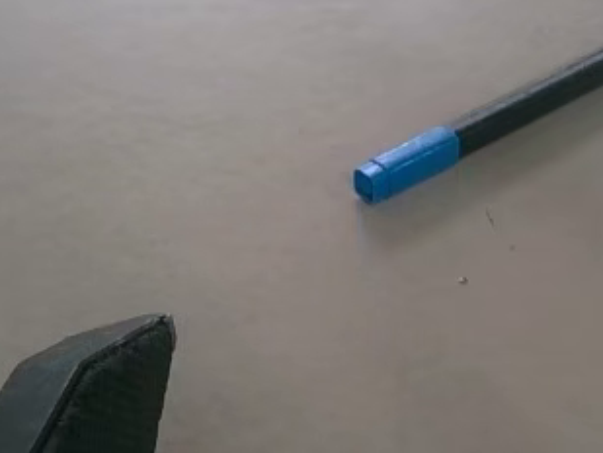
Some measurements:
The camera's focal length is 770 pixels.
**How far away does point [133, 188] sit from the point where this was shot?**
I'd say 19.4 centimetres.

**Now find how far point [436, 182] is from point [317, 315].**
Roughly 5.6 centimetres in a straight line.

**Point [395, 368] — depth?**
Somewhere near 16.3 centimetres.

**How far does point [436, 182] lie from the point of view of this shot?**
Somewhere near 20.5 centimetres.

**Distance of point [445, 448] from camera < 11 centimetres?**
No.

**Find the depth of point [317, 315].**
Maybe 17.1 centimetres.

